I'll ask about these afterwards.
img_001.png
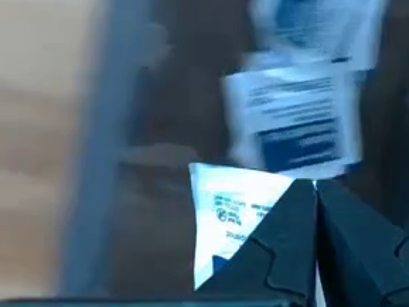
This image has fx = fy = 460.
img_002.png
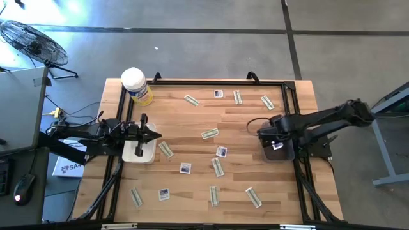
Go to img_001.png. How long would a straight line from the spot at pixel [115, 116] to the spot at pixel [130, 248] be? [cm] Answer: about 6.0 cm
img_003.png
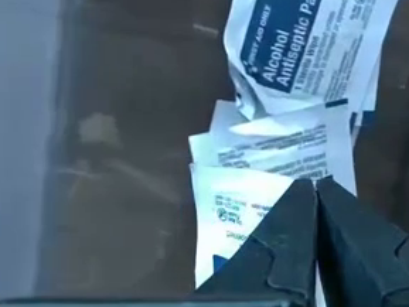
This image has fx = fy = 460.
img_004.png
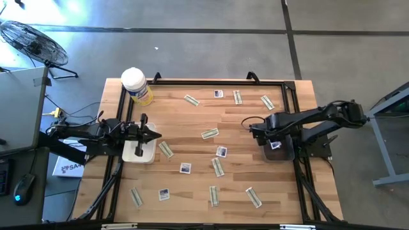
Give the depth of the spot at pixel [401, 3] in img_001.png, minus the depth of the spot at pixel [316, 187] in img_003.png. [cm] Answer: 9.4 cm
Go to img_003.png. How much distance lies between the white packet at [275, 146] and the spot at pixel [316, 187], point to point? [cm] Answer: about 4.5 cm
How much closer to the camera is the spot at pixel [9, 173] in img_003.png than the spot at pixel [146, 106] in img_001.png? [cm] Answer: 5.2 cm
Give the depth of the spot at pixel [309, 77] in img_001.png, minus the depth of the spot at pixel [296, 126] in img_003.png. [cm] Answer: 5.0 cm
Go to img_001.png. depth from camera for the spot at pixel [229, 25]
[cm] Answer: about 19.2 cm
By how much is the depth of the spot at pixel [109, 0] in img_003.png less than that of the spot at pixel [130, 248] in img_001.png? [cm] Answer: 8.4 cm
